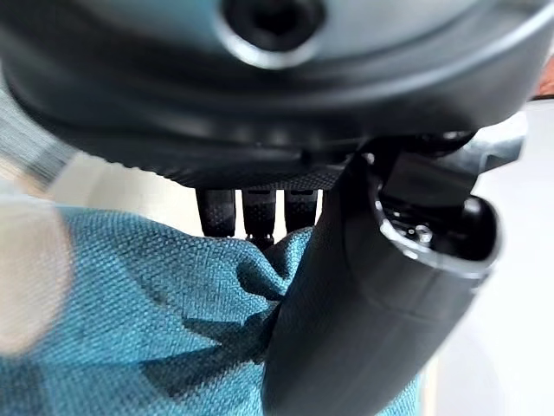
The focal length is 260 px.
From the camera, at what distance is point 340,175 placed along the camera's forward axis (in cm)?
8.3

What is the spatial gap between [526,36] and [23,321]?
0.171 meters

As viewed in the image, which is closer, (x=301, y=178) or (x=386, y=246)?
(x=386, y=246)

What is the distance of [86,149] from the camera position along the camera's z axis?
0.234 ft

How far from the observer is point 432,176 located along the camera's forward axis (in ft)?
0.231

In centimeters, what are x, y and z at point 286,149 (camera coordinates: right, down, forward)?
(-0.1, -1.9, 7.1)

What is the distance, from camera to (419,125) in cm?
6.1

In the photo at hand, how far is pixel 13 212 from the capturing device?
0.398 ft

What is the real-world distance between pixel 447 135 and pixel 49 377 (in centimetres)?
15.0

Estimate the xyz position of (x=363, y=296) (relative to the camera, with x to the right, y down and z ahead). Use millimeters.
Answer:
(21, 23, 76)

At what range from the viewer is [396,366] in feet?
0.275

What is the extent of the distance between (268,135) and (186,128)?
0.019 metres

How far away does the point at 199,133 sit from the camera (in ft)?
0.204

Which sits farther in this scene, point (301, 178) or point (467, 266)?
point (301, 178)

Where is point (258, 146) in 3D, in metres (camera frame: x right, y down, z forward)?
(-0.008, -0.019, 0.069)

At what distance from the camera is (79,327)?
0.327ft

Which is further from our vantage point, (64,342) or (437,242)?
(64,342)

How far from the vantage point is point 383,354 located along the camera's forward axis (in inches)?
3.21

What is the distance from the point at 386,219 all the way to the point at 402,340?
38 millimetres

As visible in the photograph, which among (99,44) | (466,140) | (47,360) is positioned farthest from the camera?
(47,360)

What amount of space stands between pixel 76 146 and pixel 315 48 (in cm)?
6.6

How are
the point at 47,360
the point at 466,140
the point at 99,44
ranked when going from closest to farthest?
1. the point at 99,44
2. the point at 466,140
3. the point at 47,360

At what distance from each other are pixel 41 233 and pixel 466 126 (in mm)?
162
